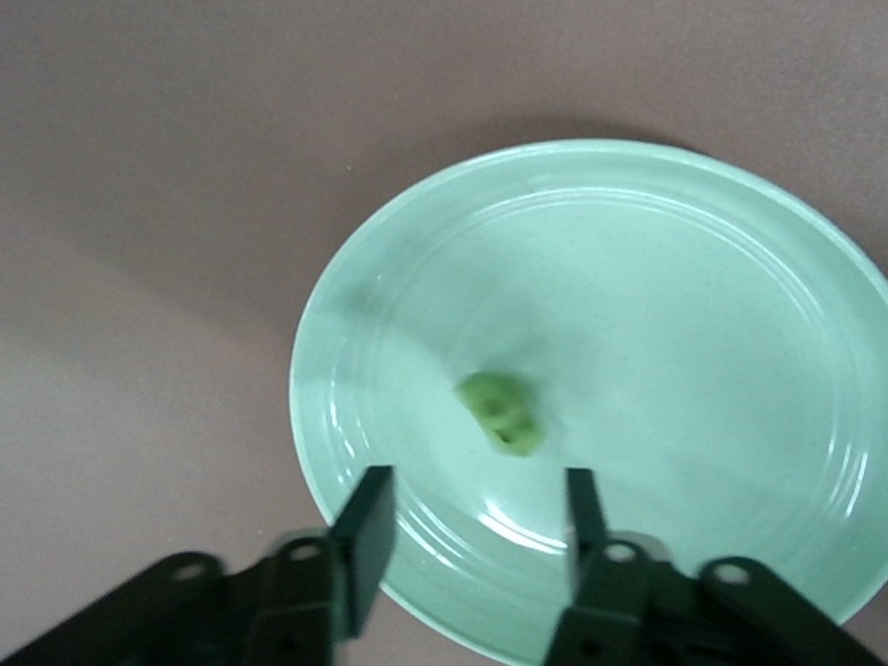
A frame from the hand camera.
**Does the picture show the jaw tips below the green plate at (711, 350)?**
Yes

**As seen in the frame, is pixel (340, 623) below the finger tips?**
Yes

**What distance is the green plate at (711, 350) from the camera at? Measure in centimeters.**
About 19.6 centimeters

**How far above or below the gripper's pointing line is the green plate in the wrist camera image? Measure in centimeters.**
Up 4.0 centimeters

